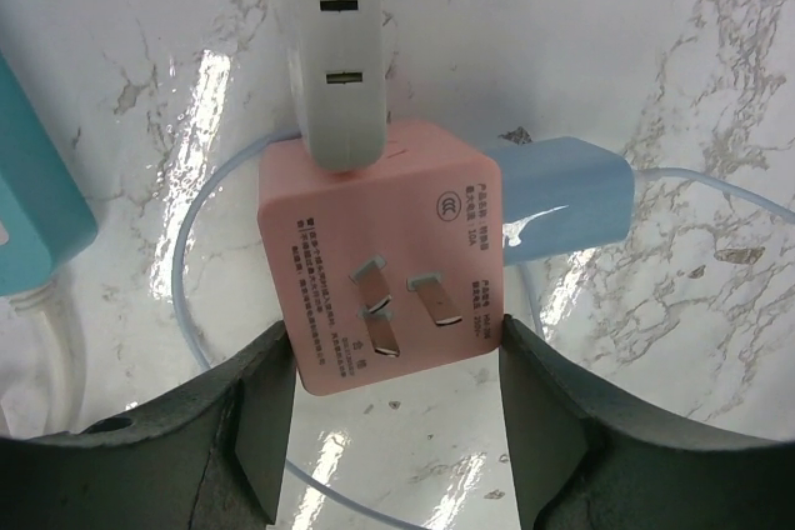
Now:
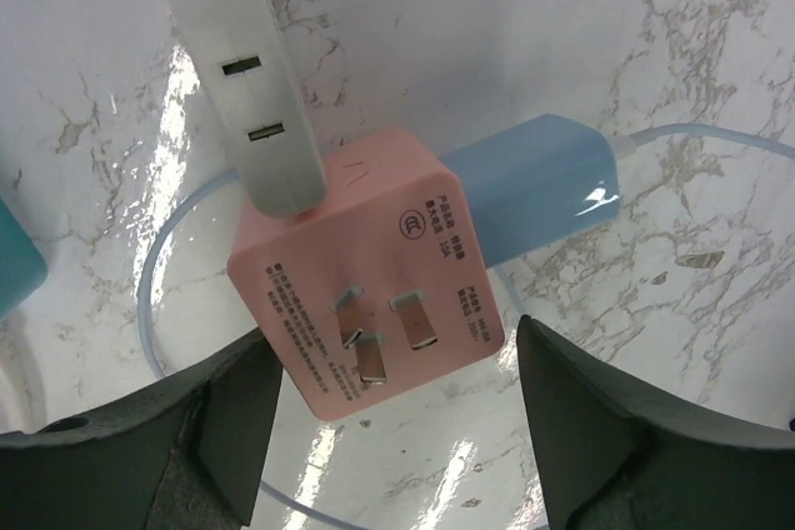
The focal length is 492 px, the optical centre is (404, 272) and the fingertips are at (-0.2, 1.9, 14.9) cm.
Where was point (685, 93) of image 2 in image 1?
[733, 81]
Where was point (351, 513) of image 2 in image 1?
[374, 497]
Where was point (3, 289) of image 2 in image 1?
[53, 244]
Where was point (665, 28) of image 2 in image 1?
[716, 13]
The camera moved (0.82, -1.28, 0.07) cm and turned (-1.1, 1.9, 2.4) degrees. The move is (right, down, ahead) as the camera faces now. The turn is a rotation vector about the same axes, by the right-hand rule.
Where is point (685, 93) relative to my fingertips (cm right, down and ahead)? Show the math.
Same point in image 1: (733, 81)
Lens distortion: small
Without the rotation = (733, 81) rotated by (1.1, -1.9, -2.4) degrees = (704, 61)
Disparity in y = 61 - 93 = -32 px
Pixels from centre = 61 - 272 = -211 px
Depth = (focal length × move down - pixels from centre × move ahead) / disparity = (492 × (-1.28) - (-211) × 0.07) / (-32) = (-629.76 - (-14.77)) / (-32) = -614.99 / (-32) = 19.2 cm
Right of the camera ≈ 11.1 cm
Down from the camera ≈ -7.1 cm
Offset = (right, down, depth) - fingertips = (11.1, -7.1, 19.2) - (-0.2, 1.9, 14.9) = (11.3, -9.0, 4.3) cm
Between the fingers? no
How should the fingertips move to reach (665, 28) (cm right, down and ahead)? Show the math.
Same point in image 1: (716, 13)
Lens distortion: small
Without the rotation = (716, 13) rotated by (1.1, -1.9, -2.4) degrees = (686, -6)
Disparity in y = -6 - 28 = -34 px
Pixels from centre = -6 - 272 = -278 px
Depth = (focal length × move down - pixels from centre × move ahead) / disparity = (492 × (-1.28) - (-278) × 0.07) / (-34) = (-629.76 - (-19.46)) / (-34) = -610.3 / (-34) = 17.9 cm
Right of the camera ≈ 9.6 cm
Down from the camera ≈ -9.0 cm
Offset = (right, down, depth) - fingertips = (9.6, -9.0, 17.9) - (-0.2, 1.9, 14.9) = (9.8, -10.9, 3.0) cm
Between the fingers? no
